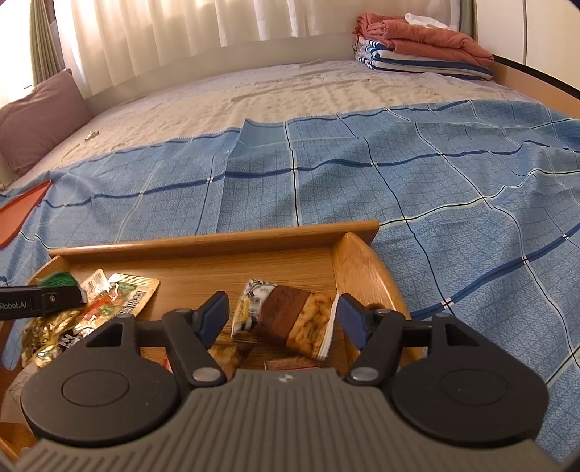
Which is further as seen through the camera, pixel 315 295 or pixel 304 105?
pixel 304 105

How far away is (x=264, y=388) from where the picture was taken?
2.06 inches

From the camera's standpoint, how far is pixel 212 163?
0.333m

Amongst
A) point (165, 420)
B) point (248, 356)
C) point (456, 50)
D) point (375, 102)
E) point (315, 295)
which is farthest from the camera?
point (456, 50)

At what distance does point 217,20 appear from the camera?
959 millimetres

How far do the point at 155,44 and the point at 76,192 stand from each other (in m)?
1.090

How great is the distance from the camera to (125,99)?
1173 millimetres

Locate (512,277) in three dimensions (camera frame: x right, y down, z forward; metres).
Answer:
(0.184, 0.038, 0.162)

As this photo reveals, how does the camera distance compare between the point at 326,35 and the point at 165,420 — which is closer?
the point at 165,420

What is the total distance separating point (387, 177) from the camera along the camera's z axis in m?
0.297

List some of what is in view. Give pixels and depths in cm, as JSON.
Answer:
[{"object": "brown nut packet", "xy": [294, 320], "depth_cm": 16.3}]

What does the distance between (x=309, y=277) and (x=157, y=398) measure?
0.539 ft

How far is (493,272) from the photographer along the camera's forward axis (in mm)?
164

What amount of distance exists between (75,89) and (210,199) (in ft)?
4.945

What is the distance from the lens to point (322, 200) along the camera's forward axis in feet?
0.914

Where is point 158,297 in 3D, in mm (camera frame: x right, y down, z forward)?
(-106, 55, 201)

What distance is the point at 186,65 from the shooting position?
1.106 m

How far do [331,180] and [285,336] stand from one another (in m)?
0.192
